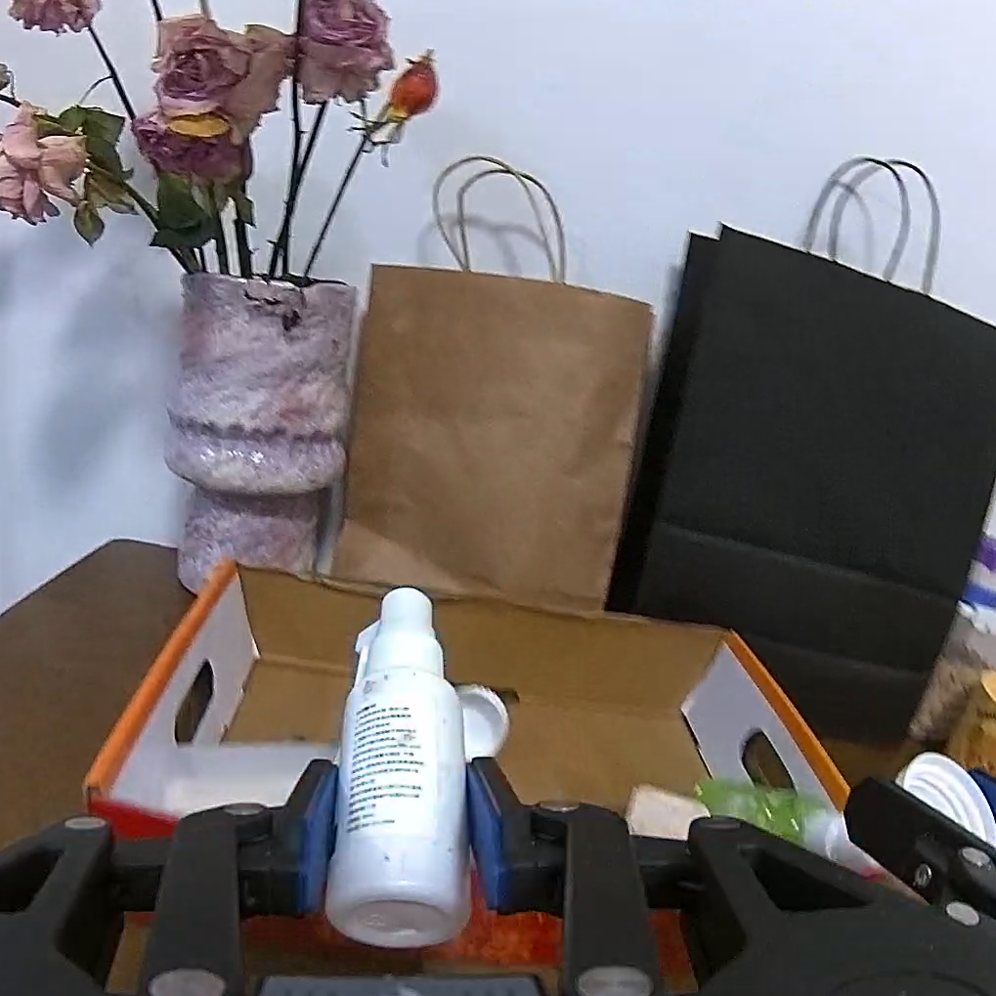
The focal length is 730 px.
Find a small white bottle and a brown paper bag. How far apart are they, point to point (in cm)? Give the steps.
Small white bottle: at (399, 863), depth: about 12.2 cm
Brown paper bag: at (497, 404), depth: about 49.6 cm
Gap in the image plane: about 19.3 cm
Depth gap = 49.6 - 12.2 = 37.4 cm
Total distance = sqrt(gap in the image plane^2 + depth gap^2) = sqrt(19.3^2 + 37.4^2) = 42.1 cm
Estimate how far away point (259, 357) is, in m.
0.450
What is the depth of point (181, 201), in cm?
42.5
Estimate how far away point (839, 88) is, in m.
0.397
